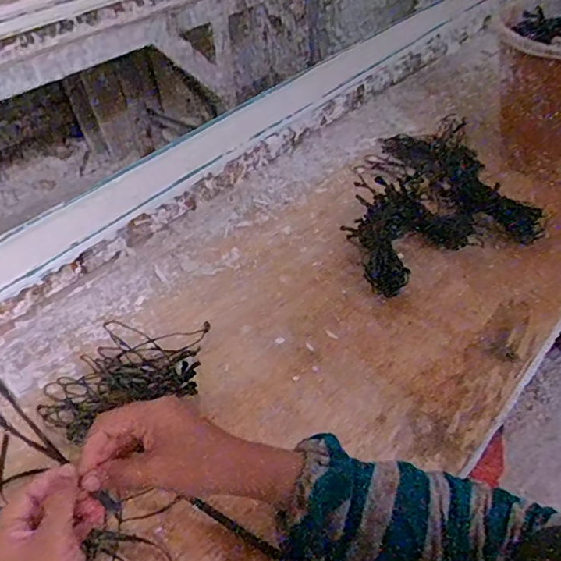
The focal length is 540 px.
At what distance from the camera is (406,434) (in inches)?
19.83

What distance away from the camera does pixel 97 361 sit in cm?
57.3

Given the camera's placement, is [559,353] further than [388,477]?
Yes

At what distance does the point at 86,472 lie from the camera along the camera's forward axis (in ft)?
1.272

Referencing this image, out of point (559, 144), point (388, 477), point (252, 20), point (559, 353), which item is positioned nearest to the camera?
point (388, 477)

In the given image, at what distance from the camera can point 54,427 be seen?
514 millimetres

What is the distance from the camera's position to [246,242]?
725 mm

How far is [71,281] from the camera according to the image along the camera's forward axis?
2.179ft

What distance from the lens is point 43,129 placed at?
2.441 meters

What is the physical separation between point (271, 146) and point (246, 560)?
598mm

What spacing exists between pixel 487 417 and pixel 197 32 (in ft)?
5.178

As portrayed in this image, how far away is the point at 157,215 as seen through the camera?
2.379ft

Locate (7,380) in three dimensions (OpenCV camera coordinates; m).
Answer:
(-0.290, 0.106, 0.573)

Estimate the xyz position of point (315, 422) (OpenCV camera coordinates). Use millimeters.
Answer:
(34, 137, 521)

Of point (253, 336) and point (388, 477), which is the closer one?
point (388, 477)

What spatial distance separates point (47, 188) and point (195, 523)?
233.4cm

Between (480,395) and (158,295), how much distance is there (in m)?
0.380

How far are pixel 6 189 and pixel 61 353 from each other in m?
2.100

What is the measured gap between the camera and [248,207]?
2.569 ft

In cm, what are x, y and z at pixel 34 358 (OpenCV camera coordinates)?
(-27.0, 8.6, 59.3)

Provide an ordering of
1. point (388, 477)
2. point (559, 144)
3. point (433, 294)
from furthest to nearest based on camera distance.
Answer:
point (559, 144), point (433, 294), point (388, 477)

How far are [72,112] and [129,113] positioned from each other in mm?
260

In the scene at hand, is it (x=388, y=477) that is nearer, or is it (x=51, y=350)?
(x=388, y=477)
